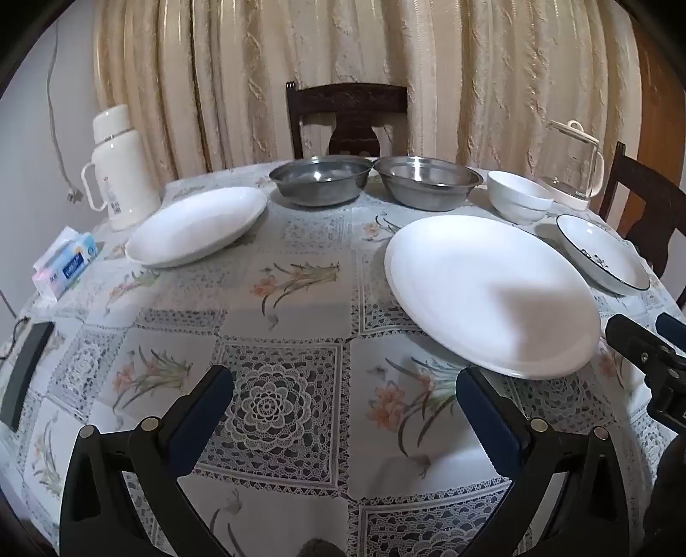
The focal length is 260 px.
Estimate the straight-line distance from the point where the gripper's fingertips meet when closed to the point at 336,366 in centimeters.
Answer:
3.7

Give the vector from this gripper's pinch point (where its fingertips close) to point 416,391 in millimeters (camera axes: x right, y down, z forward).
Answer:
(44, 27, 17)

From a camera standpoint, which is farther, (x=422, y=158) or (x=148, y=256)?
(x=422, y=158)

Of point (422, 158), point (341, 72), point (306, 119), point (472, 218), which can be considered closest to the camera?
point (472, 218)

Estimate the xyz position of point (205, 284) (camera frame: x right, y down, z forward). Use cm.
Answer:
(-13.4, -0.5, 23.1)

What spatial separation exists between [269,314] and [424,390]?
0.419 ft

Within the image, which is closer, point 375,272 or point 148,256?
point 375,272

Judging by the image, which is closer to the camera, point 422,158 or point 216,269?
point 216,269

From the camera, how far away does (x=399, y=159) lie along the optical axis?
1.255 feet

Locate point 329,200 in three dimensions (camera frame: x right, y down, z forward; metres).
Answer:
(-0.018, -0.113, 0.320)

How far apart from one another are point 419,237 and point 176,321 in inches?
9.22

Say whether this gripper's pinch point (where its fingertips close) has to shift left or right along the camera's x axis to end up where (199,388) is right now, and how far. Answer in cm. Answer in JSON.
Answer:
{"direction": "left", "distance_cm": 5.2}

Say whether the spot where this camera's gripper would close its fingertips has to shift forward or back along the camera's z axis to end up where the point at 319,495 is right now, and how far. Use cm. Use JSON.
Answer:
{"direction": "back", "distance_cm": 2.8}

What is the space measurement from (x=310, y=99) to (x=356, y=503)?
88.7cm

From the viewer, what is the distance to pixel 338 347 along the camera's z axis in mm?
176

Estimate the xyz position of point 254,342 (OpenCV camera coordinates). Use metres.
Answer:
(-0.064, 0.038, 0.180)

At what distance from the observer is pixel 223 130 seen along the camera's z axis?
2.194ft

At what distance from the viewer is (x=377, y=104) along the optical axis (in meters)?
0.640

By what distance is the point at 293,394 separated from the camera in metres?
0.150

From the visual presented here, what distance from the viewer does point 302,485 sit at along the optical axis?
0.351ft

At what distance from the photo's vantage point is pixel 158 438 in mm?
54

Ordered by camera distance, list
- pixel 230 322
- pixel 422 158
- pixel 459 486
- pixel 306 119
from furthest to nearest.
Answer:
pixel 306 119, pixel 422 158, pixel 230 322, pixel 459 486

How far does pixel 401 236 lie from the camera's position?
0.752ft

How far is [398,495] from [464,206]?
0.378m

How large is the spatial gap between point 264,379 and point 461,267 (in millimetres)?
202

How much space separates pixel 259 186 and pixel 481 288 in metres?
0.408

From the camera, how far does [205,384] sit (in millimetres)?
83
